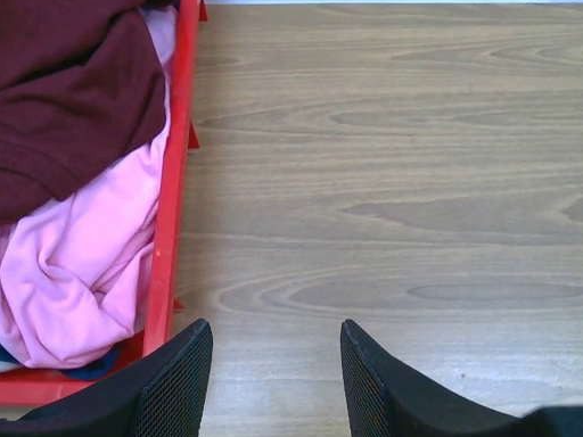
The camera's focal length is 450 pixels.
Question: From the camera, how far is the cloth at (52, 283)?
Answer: 287 mm.

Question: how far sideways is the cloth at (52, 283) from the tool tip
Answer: 149 mm left.

